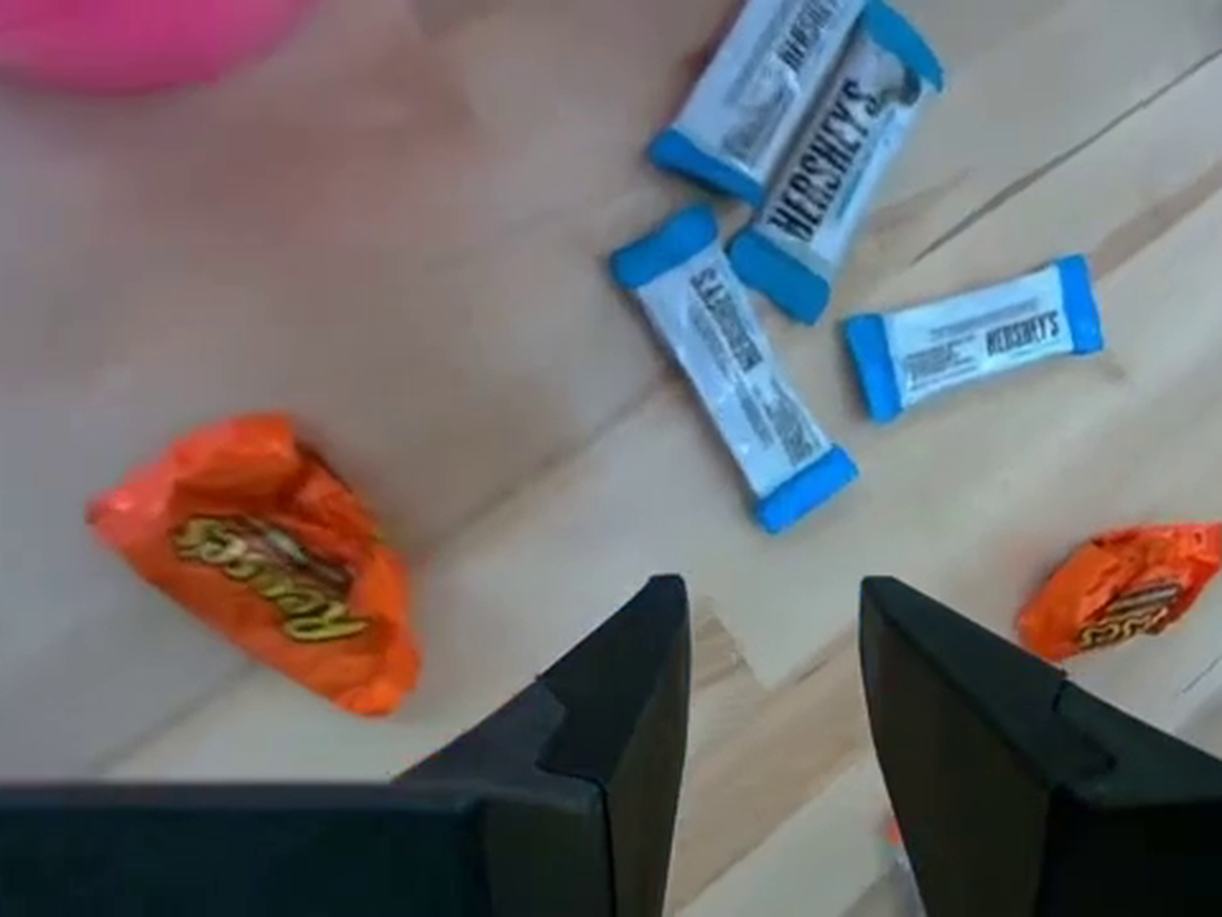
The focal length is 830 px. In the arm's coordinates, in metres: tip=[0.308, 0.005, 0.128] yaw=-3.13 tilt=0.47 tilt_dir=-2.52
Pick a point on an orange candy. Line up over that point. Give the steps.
Orange candy: at (232, 520)
Going straight down, the gripper lands at: (558, 500)
Error right in the image ≈ -0.079 m
Error up in the image ≈ 0.001 m
Image right, in the arm's axes = (cos(yaw), sin(yaw)) = (cos(-3.13), sin(-3.13)) = (-1.000, -0.012)
Image up, in the arm's axes = (-sin(yaw), cos(yaw)) = (0.012, -1.000)
Move = error right * image right + error up * image up = -0.079 * (-1.000, -0.012) + 0.001 * (0.012, -1.000) = (0.079, 0.000) m
Goal = tip + move = (0.308, 0.005) + (0.079, 0.000) = (0.387, 0.005) m
Distance to move = sqrt(0.079^2 + 0.000^2) = 0.079 m
Lined up before the move (within 0.02 m)? 0.079 >= 0.02, so no
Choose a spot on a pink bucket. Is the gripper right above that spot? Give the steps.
Pink bucket: at (110, 47)
Going straight down, the gripper lands at: (558, 500)
Error right in the image ≈ -0.098 m
Error up in the image ≈ 0.103 m
Image right, in the arm's axes = (cos(yaw), sin(yaw)) = (cos(-3.13), sin(-3.13)) = (-1.000, -0.012)
Image up, in the arm's axes = (-sin(yaw), cos(yaw)) = (0.012, -1.000)
Move = error right * image right + error up * image up = -0.098 * (-1.000, -0.012) + 0.103 * (0.012, -1.000) = (0.099, -0.102) m
Goal = tip + move = (0.308, 0.005) + (0.099, -0.102) = (0.407, -0.097) m
Distance to move = sqrt(0.099^2 + (-0.102)^2) = 0.142 m
Lined up (within 0.02 m)? 0.142 >= 0.02, so no
